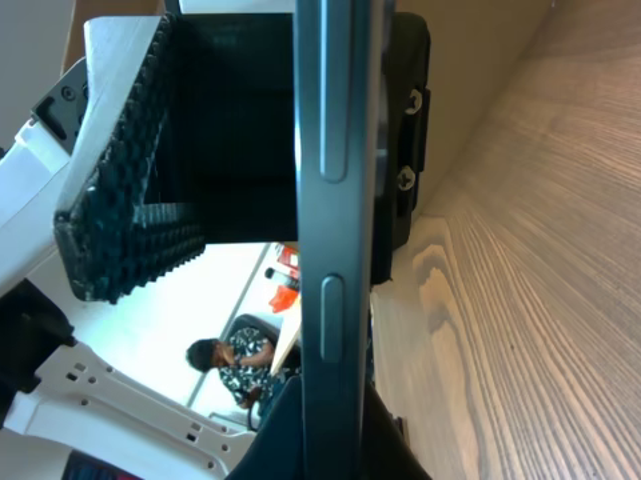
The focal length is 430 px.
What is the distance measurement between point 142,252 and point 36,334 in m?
0.32

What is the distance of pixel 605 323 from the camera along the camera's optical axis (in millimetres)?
298

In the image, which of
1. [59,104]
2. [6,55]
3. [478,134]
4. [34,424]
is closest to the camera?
[59,104]

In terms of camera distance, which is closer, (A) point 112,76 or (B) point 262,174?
(A) point 112,76

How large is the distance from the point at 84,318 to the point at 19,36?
6.427 ft

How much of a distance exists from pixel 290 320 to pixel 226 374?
63.1 centimetres

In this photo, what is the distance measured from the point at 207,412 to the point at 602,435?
9.848 ft

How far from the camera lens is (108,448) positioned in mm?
352

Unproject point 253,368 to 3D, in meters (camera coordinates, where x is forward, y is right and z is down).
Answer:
(2.431, -0.374, 0.719)

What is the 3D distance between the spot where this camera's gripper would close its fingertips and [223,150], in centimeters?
7.6

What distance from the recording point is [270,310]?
246.4 centimetres

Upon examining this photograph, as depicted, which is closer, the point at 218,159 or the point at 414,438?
the point at 218,159

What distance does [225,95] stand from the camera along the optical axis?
0.396 feet

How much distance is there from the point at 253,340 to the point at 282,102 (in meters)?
2.48

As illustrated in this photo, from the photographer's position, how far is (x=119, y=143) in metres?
0.08

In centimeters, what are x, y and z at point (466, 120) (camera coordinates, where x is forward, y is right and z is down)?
(74.0, 25.4, -20.7)

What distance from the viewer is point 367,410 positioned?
7.4 centimetres

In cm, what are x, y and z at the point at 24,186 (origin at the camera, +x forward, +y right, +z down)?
(24.6, -16.6, -3.0)

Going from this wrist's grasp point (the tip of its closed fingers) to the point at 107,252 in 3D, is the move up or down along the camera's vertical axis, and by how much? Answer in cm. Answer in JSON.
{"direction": "up", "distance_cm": 3.3}

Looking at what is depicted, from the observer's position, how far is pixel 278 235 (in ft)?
0.46

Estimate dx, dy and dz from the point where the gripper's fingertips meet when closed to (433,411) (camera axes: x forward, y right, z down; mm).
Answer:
(364, 118, 149)

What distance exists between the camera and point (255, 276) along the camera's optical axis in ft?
8.04

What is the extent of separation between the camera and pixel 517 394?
0.35m

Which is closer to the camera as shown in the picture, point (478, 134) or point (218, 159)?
point (218, 159)

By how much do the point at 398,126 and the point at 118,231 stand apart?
80mm

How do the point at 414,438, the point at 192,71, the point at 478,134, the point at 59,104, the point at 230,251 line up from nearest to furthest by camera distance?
the point at 192,71
the point at 59,104
the point at 414,438
the point at 478,134
the point at 230,251

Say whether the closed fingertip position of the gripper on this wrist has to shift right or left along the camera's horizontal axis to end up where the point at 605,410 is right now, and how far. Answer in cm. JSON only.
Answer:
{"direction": "right", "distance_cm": 17.9}
